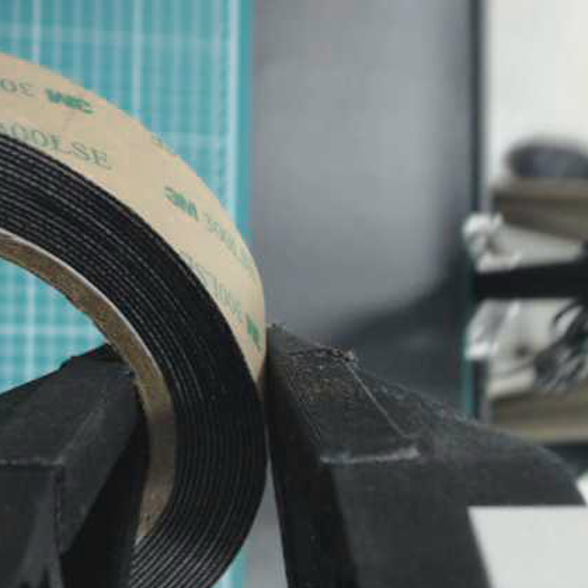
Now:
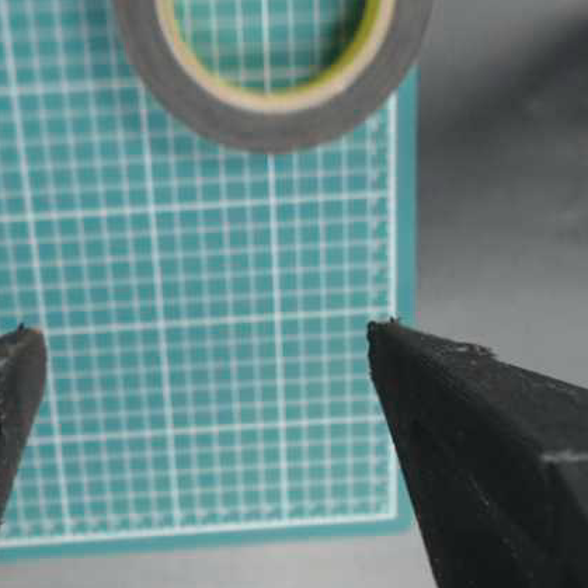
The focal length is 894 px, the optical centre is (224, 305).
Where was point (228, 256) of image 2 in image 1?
hidden
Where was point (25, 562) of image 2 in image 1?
out of view
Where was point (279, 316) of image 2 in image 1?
hidden
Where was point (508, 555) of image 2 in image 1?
on the gripper
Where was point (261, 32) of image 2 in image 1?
hidden
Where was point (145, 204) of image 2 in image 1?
hidden
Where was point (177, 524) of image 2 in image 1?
out of view
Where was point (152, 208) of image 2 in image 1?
hidden
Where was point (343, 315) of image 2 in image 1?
hidden
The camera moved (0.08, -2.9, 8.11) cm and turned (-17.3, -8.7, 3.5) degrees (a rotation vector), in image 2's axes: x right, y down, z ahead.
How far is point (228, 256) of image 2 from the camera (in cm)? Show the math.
Match in image 1: hidden, so can't triangulate
Depth ≈ 37.2 cm
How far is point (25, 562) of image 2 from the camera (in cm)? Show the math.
Match in image 1: out of view, so can't triangulate
Depth ≈ 41.6 cm
